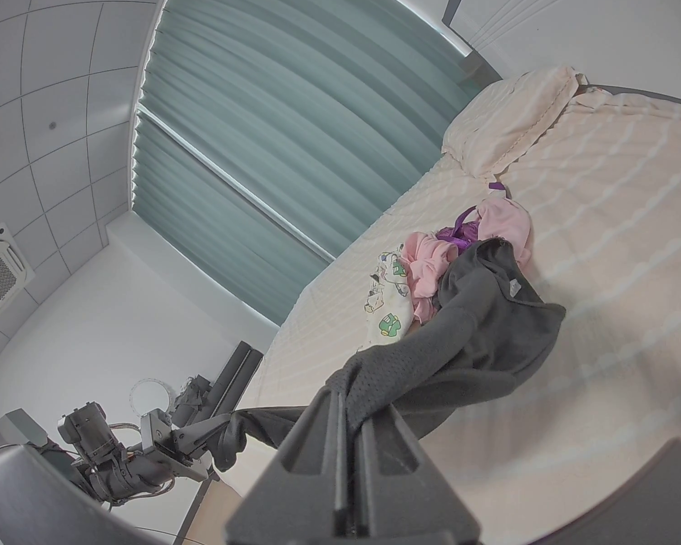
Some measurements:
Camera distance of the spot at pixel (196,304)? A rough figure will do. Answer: It's 2.7m away.
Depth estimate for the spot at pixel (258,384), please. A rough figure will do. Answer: 1.2m, roughly.
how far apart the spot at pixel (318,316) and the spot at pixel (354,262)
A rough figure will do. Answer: Looks like 0.3m.
